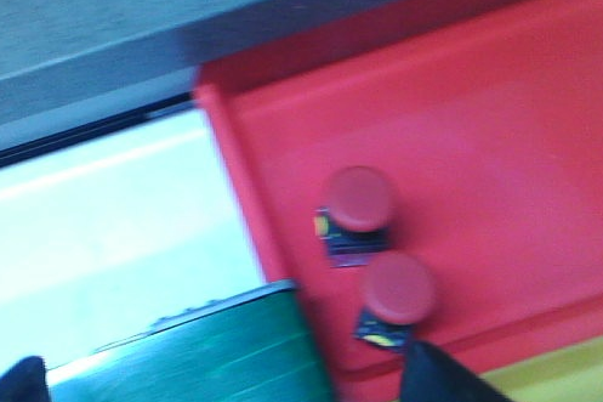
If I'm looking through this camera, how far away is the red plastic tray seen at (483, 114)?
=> About 408 mm.
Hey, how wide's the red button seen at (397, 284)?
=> About 34 mm.
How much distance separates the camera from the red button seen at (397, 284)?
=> About 294 mm.
